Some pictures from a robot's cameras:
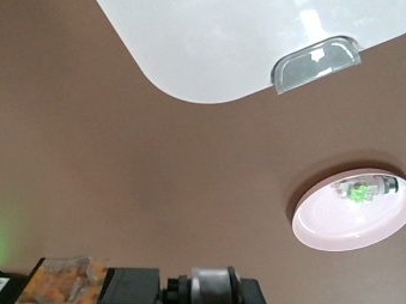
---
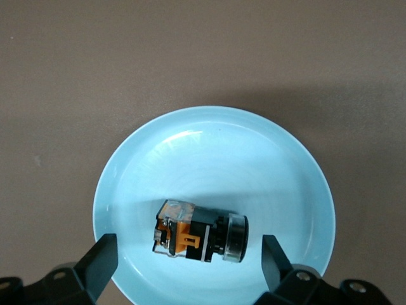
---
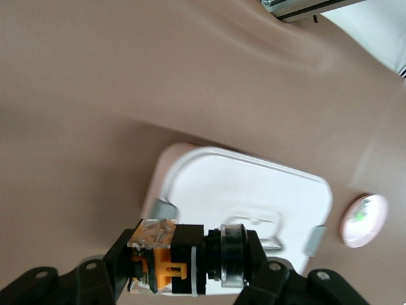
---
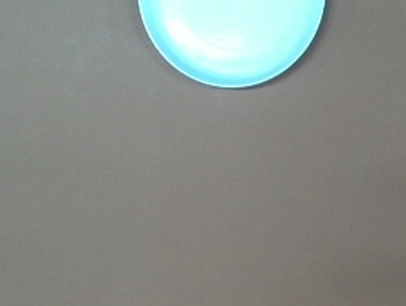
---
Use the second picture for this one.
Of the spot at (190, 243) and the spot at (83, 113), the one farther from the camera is the spot at (83, 113).
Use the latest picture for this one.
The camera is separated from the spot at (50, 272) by six hundred seventy-one millimetres.
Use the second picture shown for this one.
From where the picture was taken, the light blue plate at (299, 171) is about one hundred eighty-three millimetres away.
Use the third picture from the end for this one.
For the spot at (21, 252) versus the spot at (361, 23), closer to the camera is the spot at (361, 23).
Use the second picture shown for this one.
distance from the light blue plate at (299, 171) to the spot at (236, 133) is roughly fifty-five millimetres
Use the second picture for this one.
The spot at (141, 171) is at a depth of one hundred ninety-five millimetres.
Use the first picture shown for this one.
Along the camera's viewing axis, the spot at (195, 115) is five hundred seventy-seven millimetres out.
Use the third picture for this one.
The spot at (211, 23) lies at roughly four hundred thirty-three millimetres from the camera.
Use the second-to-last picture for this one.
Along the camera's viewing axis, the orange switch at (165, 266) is one hundred twenty-six millimetres out.
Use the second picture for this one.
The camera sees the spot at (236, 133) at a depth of one hundred eighty-three millimetres.
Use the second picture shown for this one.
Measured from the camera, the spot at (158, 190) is one hundred ninety-nine millimetres away.
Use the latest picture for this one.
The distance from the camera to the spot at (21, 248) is six hundred seventy-four millimetres.
